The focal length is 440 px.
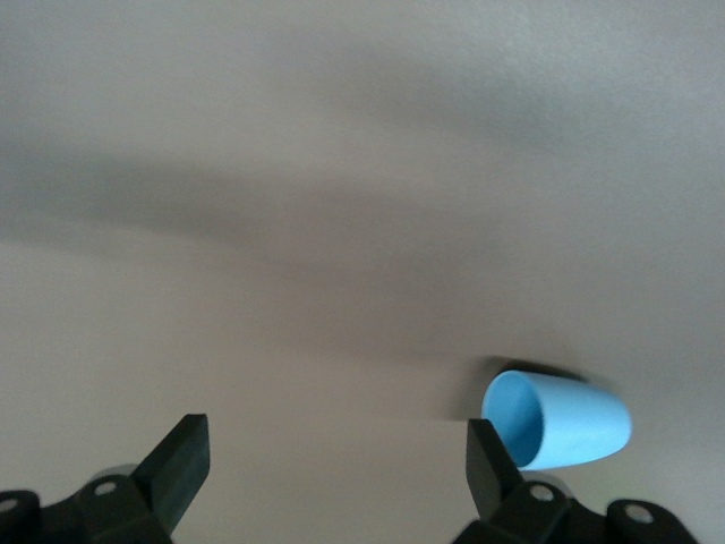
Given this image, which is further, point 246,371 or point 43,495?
point 43,495

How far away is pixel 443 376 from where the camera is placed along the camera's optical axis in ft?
1.23

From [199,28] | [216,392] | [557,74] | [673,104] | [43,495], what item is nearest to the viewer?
[199,28]

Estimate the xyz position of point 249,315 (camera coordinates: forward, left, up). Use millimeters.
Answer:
(315, 83, -28)

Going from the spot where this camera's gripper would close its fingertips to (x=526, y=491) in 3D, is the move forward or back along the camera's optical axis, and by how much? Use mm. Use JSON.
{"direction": "back", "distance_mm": 58}

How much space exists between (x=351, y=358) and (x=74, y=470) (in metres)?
0.26

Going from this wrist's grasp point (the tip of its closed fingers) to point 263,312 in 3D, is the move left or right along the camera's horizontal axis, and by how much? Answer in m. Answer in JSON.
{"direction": "left", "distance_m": 0.063}

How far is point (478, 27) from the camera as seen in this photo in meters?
0.24

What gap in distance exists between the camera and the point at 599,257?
33.7cm

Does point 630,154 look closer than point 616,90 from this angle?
No

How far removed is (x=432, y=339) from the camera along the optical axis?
0.35 metres

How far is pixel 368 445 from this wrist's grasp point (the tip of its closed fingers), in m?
0.26

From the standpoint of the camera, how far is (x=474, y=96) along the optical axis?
0.26 metres

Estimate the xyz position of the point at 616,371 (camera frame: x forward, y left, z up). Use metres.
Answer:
(0.408, -0.235, -0.088)

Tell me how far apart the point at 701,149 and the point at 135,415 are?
1.522ft

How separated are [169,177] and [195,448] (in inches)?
6.90

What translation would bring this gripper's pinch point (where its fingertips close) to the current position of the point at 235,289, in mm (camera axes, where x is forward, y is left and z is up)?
(138, 80, 54)

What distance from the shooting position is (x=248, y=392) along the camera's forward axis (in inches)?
13.88

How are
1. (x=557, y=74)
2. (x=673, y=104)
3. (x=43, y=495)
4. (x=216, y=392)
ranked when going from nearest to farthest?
(x=557, y=74)
(x=673, y=104)
(x=216, y=392)
(x=43, y=495)

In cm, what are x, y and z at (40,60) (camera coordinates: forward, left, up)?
(22.0, 16.4, 10.9)

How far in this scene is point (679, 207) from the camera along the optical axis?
0.33 m

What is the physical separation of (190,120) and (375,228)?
128 mm

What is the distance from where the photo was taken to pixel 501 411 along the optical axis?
0.39 metres

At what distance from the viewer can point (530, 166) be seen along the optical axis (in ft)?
0.95

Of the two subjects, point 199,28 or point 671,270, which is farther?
point 671,270

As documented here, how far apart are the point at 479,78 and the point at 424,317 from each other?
17.2 cm

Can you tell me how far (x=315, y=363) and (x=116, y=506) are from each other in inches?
9.79
